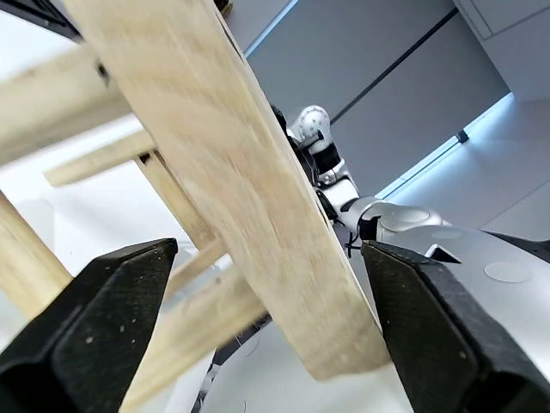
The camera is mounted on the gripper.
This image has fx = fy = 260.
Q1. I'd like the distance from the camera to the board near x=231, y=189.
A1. 79 millimeters

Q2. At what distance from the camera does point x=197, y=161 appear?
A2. 76 millimeters

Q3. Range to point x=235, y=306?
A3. 115 millimeters

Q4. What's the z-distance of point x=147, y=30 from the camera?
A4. 65 millimeters

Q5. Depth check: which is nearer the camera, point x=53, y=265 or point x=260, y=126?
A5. Point x=260, y=126

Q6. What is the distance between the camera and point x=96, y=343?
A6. 57 millimeters

